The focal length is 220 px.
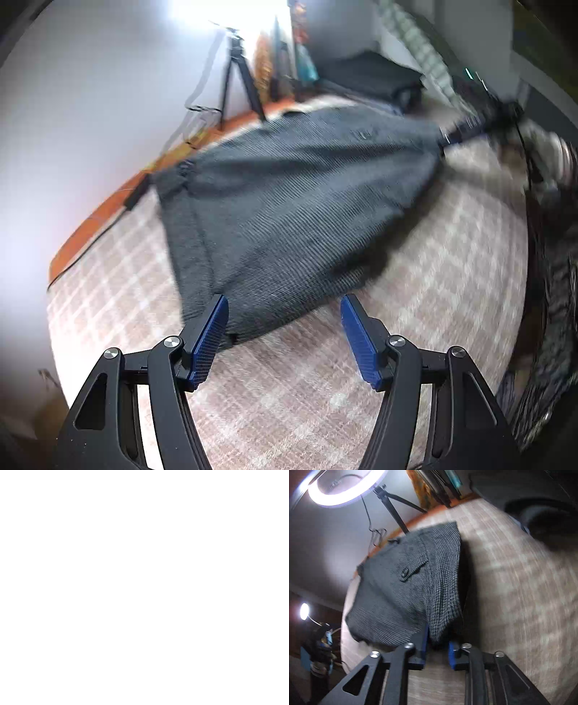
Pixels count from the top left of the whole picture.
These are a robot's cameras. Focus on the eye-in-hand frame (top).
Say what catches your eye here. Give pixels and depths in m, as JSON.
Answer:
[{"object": "dark grey woven pants", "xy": [289, 203], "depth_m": 0.234}, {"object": "beige checked bed cover", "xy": [452, 253], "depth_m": 0.206}, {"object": "black tripod", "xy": [250, 85], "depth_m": 0.343}, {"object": "dark folded cloth", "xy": [369, 76], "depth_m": 0.410}]

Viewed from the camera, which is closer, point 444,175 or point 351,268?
point 351,268

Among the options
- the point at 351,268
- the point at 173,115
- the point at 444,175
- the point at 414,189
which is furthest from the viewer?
the point at 173,115

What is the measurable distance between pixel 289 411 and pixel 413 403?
14.2cm

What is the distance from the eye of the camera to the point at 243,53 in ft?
1.008

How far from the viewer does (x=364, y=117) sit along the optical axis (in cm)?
32.2

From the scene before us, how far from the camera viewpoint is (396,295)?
18.9 centimetres

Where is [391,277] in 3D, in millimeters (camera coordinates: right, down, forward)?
(107, 39, 200)

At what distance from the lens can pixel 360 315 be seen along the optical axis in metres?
0.087

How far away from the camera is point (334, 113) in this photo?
33.0 cm

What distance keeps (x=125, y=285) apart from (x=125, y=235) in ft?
0.292

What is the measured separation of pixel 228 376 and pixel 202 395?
0.108 ft

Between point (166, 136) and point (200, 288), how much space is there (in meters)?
0.350

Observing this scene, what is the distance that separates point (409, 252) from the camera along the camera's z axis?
0.214 m

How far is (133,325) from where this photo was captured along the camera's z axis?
194 mm

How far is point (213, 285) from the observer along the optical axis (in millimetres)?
192

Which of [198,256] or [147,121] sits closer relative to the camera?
[198,256]

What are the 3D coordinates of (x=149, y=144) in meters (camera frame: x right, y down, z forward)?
(-0.267, -0.189, 0.354)
